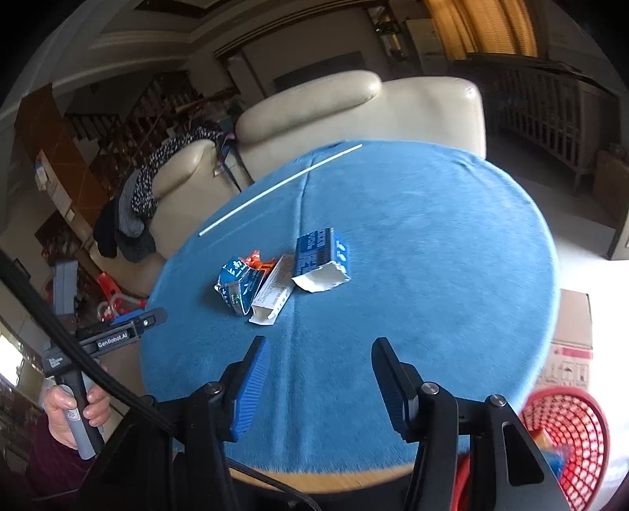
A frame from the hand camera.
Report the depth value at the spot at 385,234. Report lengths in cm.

Its depth is about 35.7 centimeters.

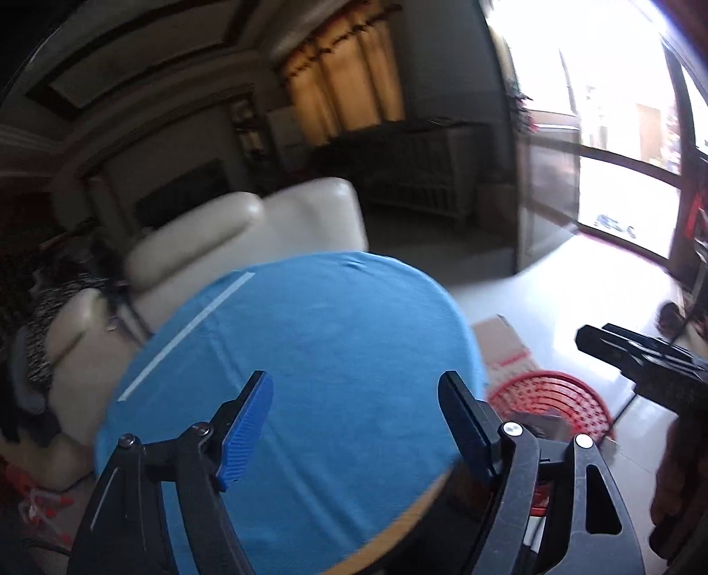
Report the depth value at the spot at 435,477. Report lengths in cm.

Its depth is about 25.4 centimeters.

